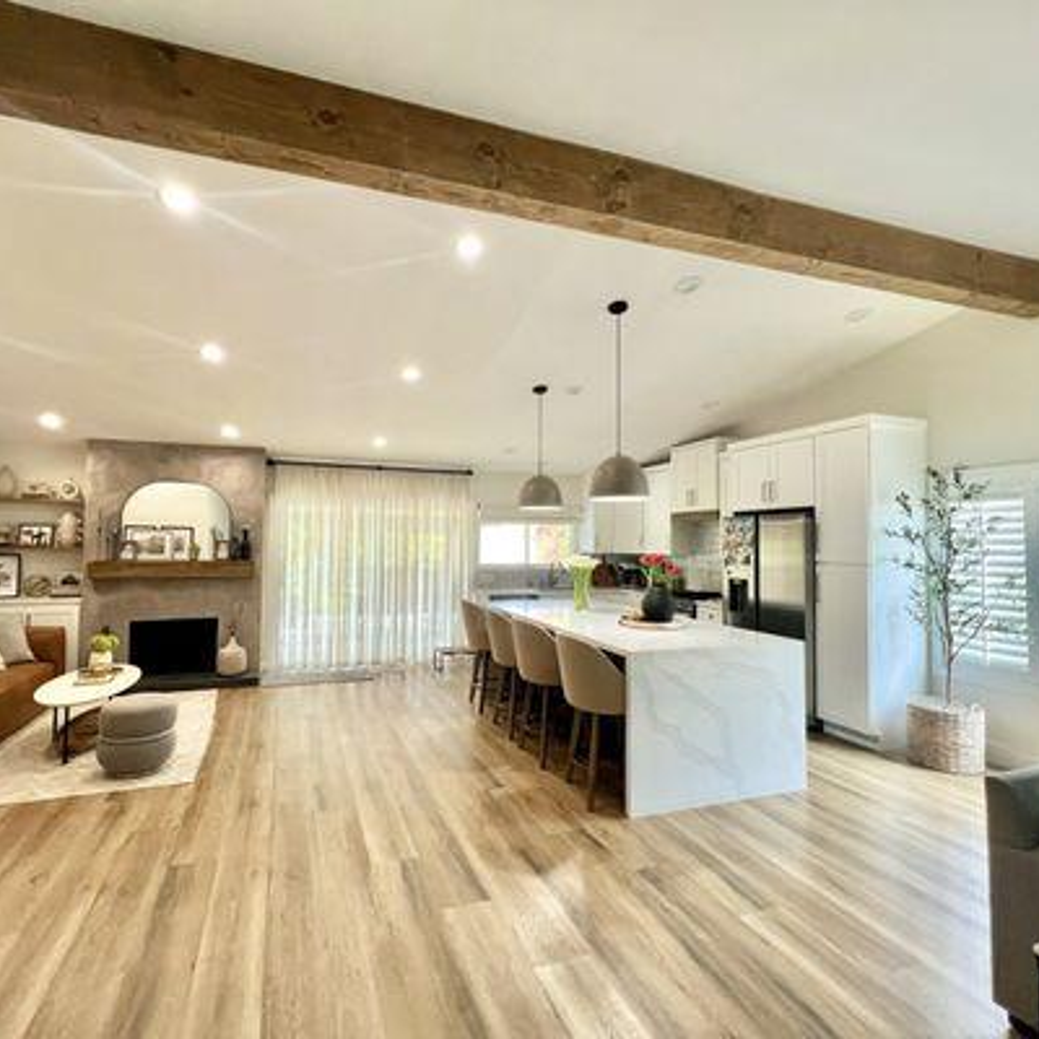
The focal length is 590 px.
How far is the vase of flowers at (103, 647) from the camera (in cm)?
411.3
